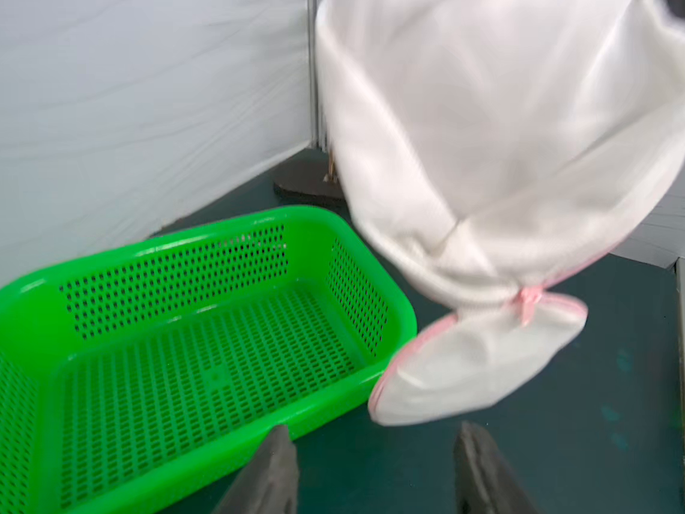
Q1. Lining up with the cloth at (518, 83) — what's the left/right and up/down move for the gripper? (in centimeters) Count right and down as positive.
A1. 5, -6

Q2. Which way is the basket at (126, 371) from the gripper, left or right?
A2. left

Q3. Please estimate how far the cloth lies ahead of the gripper tips along its pointing axis. (in centimeters)
A3. 9

Q4. The basket: still ahead of the fingertips after they advance 10 centimeters in the direction they face?
A4. Yes

